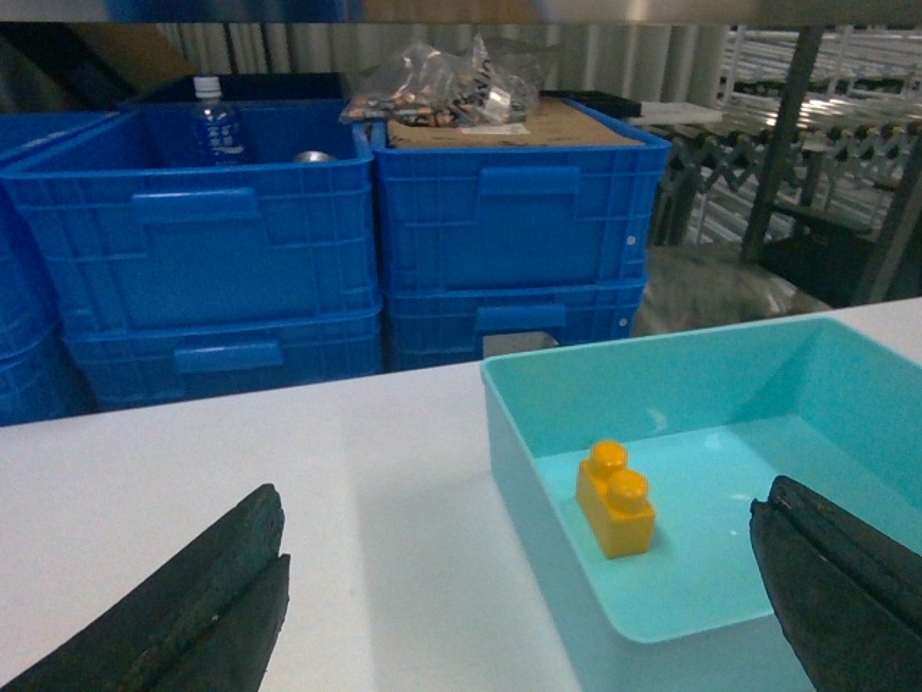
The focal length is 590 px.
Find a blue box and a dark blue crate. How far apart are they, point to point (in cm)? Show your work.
Blue box: at (504, 216), depth: about 63.1 cm
Dark blue crate: at (159, 241), depth: about 53.6 cm
Offset across the image: about 32.7 cm
Depth offset = 63.1 - 53.6 = 9.5 cm
Total distance = sqrt(offset across the image^2 + depth offset^2) = sqrt(32.7^2 + 9.5^2) = 34.1 cm
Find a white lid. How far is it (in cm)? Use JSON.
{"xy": [206, 85], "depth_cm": 77.5}
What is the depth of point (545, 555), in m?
0.340
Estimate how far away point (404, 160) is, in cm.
58.6
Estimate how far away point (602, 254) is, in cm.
67.6
